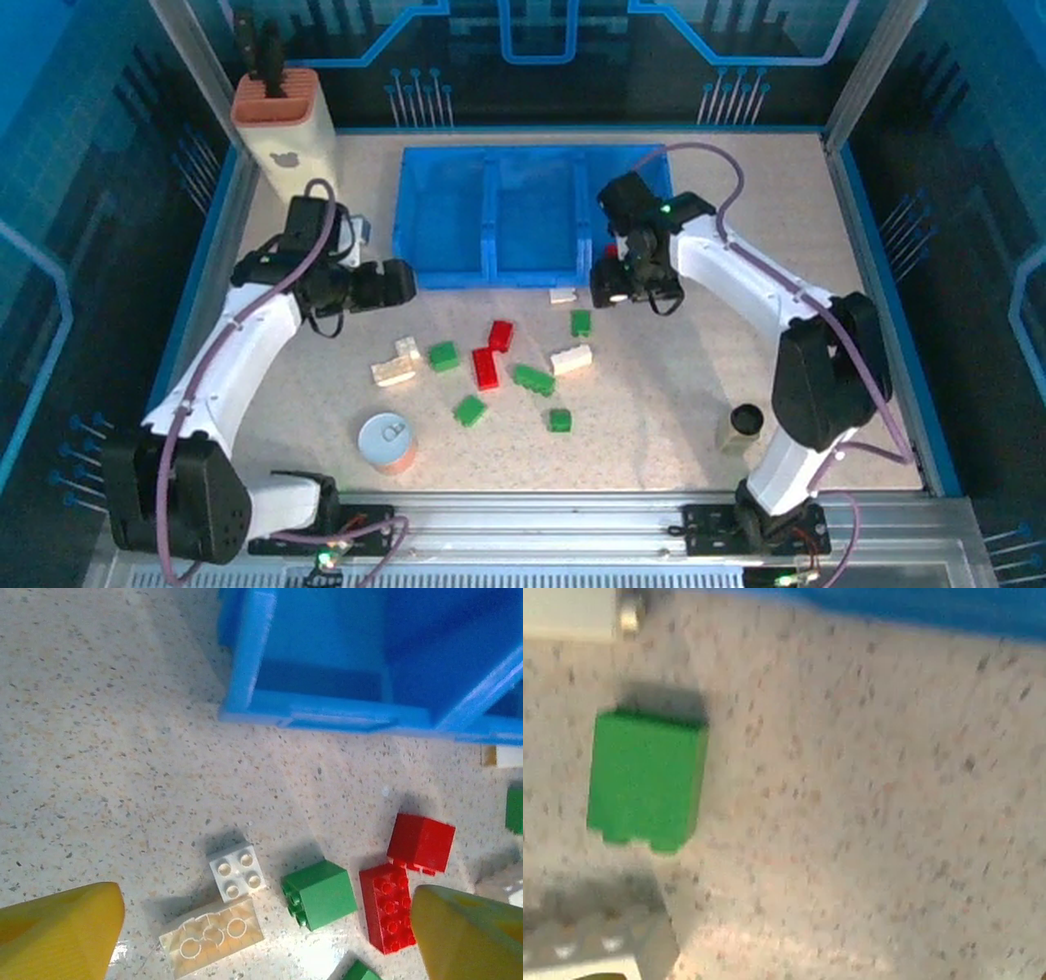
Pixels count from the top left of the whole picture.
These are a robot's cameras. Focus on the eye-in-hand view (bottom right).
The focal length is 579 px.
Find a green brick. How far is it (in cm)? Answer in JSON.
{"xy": [647, 780], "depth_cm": 17.7}
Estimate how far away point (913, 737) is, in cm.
18.5
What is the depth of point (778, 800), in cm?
19.3
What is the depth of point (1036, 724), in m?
0.18
